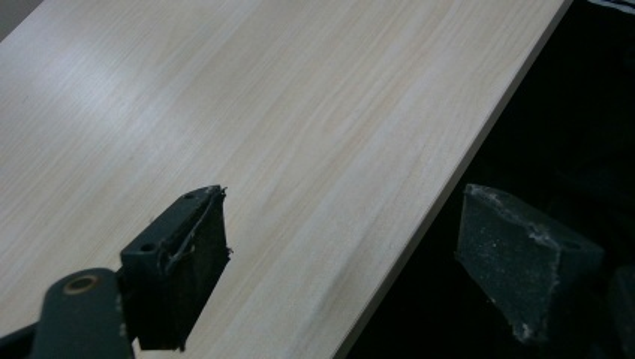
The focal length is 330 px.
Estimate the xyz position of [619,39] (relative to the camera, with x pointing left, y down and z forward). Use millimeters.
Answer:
(-133, -62, 143)

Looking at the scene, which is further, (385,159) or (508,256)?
(385,159)

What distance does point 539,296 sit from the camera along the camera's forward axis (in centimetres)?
6.6

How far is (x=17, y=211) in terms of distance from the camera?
0.241m

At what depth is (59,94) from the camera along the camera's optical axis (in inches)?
11.77

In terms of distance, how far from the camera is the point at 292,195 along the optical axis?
0.526 ft

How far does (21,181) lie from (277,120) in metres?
0.228

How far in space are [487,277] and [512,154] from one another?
3.17 inches

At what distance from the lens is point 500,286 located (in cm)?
7.8

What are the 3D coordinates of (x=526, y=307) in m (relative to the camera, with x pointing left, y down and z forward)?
(-0.045, 0.028, 0.069)

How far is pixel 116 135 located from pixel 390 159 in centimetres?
20.4

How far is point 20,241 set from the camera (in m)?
0.225

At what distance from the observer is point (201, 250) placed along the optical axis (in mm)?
83

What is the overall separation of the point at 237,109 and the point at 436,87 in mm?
116

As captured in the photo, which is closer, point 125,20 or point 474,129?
point 474,129

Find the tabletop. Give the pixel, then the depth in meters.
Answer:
(262,112), 0.192 meters

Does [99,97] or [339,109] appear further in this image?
[99,97]

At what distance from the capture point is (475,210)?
0.088m
